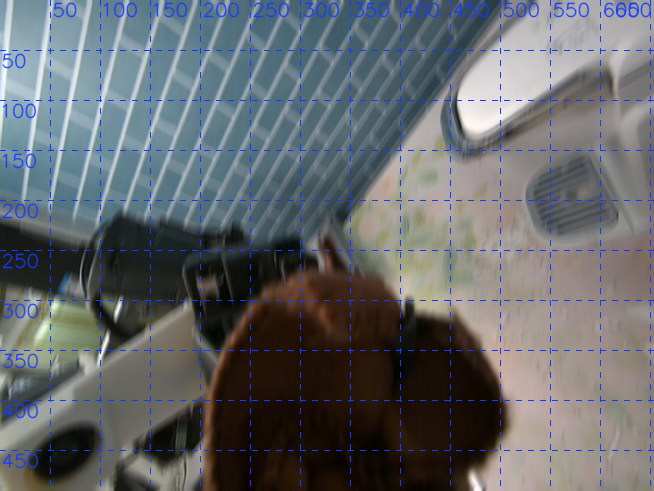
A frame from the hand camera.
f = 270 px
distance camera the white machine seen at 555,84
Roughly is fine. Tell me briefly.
193 mm from the camera.
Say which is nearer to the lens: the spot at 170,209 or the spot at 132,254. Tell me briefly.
The spot at 132,254, I think.
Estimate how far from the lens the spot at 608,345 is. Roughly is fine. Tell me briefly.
Estimated at 303 mm.
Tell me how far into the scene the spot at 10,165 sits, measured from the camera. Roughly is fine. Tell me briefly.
Roughly 506 mm.
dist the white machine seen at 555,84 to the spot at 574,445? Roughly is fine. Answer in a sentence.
It's about 332 mm.
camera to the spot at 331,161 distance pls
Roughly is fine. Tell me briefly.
684 mm, roughly.
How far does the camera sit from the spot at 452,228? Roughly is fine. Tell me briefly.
482 mm.
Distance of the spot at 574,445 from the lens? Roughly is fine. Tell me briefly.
Around 295 mm.
